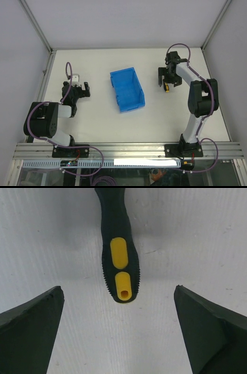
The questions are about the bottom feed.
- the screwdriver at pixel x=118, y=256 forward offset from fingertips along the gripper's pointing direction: 1.8 cm
